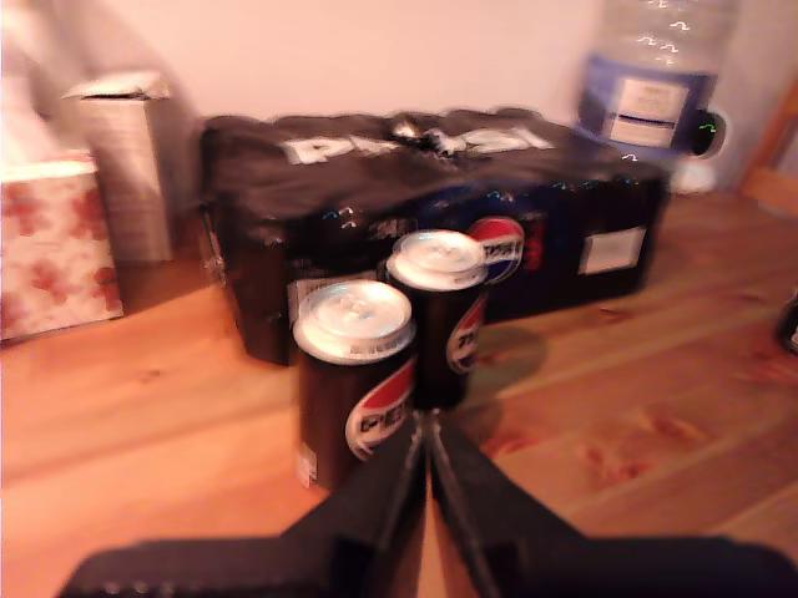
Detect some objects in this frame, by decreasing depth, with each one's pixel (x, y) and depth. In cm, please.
1. black round object: [708, 133]; 76.7 cm
2. large plastic water bottle: [653, 66]; 64.6 cm
3. white cardboard box: [129, 122]; 46.7 cm
4. floral tissue box: [59, 270]; 41.9 cm
5. black pepsi multipack: [294, 207]; 38.6 cm
6. black pepsi can: [442, 273]; 33.7 cm
7. black pepsi can: [357, 354]; 27.2 cm

